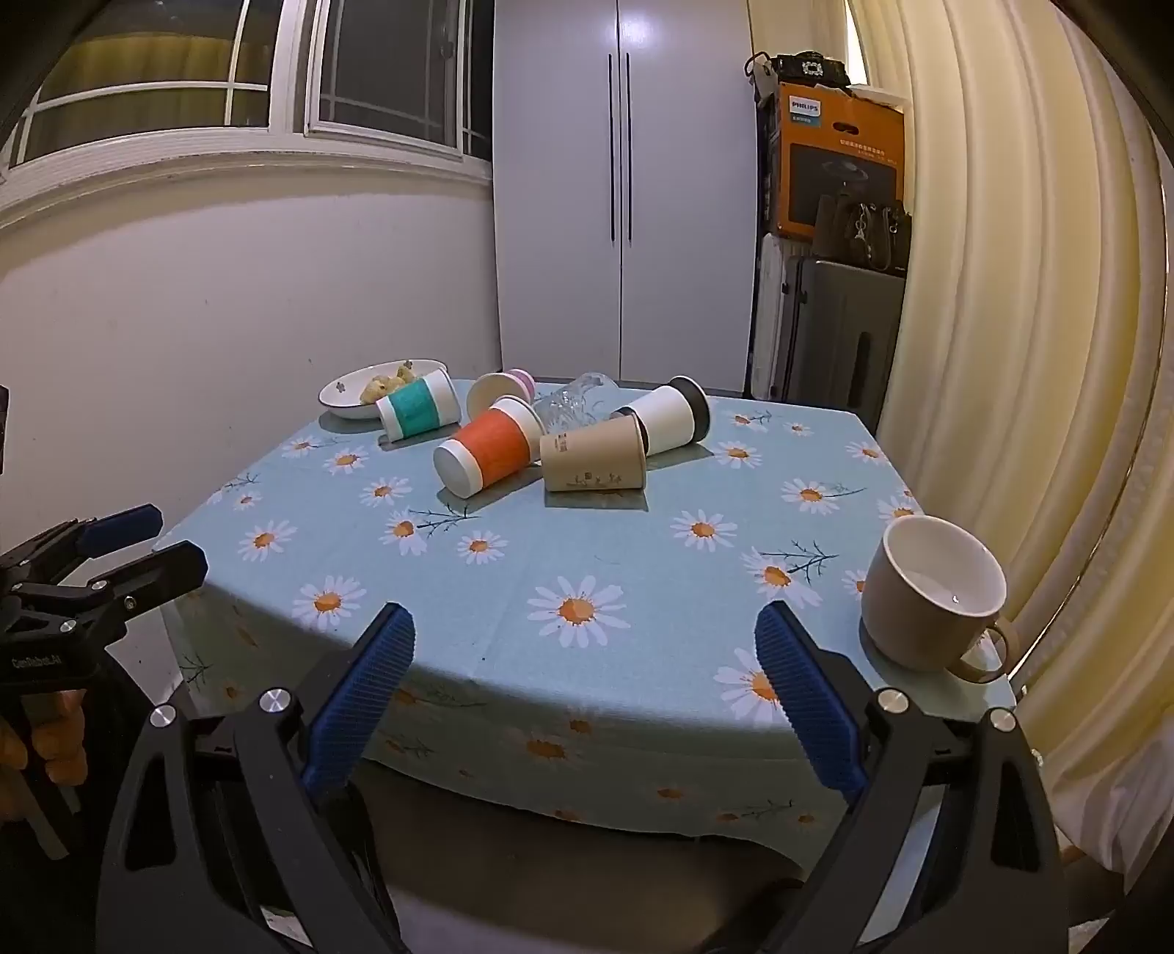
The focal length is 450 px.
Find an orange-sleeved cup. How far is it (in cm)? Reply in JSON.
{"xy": [495, 445], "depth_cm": 40.0}
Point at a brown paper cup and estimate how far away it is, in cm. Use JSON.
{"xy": [601, 455], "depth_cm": 38.2}
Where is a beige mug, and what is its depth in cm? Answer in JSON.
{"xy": [931, 624], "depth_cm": 19.0}
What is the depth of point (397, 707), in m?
0.29
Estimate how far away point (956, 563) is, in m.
0.23
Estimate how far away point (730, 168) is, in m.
1.26
